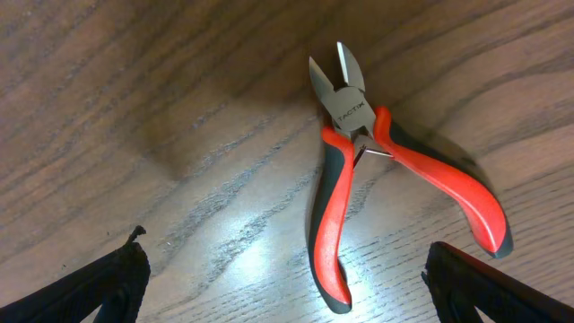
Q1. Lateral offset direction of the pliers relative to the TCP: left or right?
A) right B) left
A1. A) right

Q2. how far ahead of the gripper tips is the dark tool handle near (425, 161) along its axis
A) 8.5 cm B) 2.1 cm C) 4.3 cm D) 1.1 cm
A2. B) 2.1 cm

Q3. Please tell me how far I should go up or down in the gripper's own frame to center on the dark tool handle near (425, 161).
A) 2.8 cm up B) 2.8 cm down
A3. A) 2.8 cm up

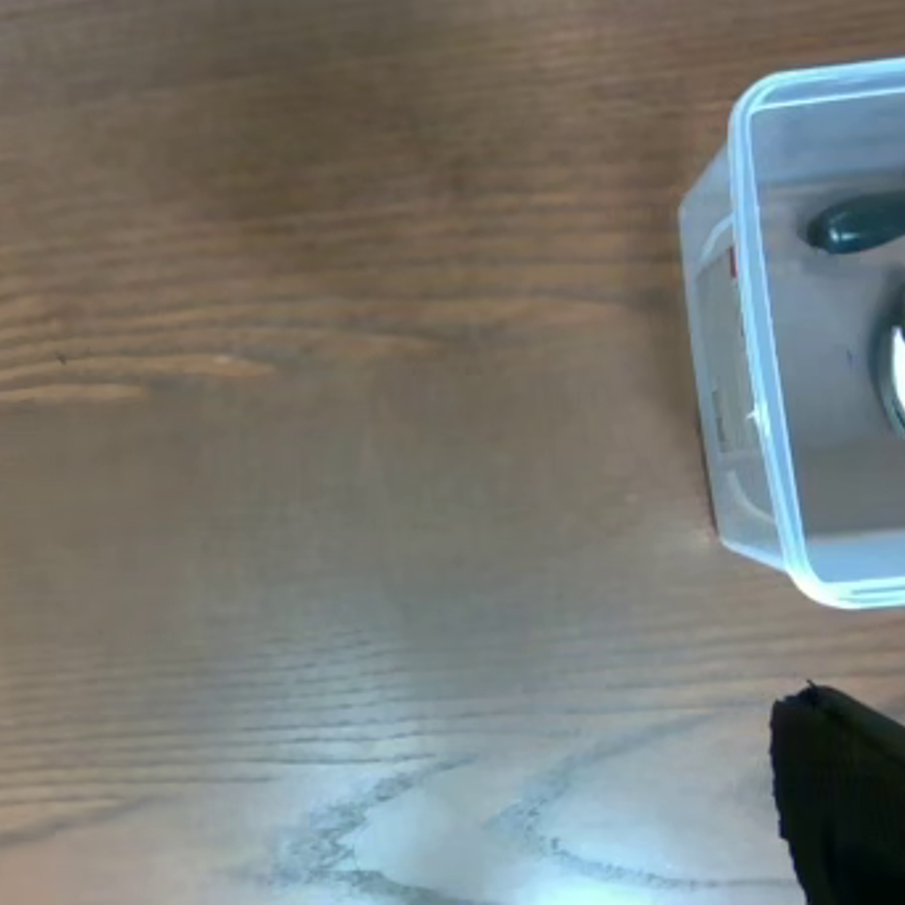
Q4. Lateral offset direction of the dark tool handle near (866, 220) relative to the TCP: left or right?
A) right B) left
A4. A) right

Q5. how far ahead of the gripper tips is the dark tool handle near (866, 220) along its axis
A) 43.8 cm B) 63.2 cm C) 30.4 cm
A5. C) 30.4 cm

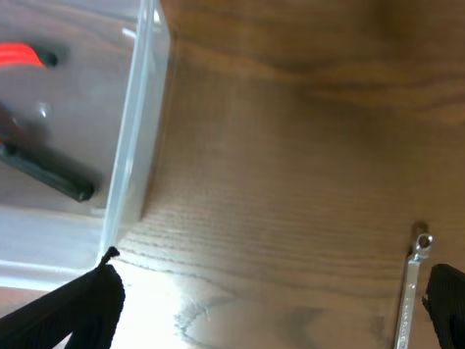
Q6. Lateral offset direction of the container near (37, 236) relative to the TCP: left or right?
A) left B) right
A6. A) left

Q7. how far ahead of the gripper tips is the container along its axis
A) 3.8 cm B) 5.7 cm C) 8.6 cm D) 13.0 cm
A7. D) 13.0 cm

